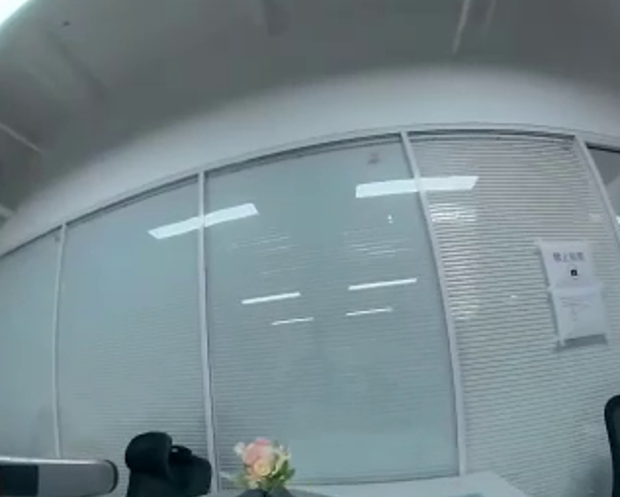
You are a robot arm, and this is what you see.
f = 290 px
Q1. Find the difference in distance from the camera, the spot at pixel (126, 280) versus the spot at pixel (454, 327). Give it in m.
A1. 0.29 m.

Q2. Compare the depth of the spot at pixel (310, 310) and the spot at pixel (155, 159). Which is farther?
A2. The spot at pixel (155, 159).

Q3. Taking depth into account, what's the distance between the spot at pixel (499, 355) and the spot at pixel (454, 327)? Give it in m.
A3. 0.24 m.

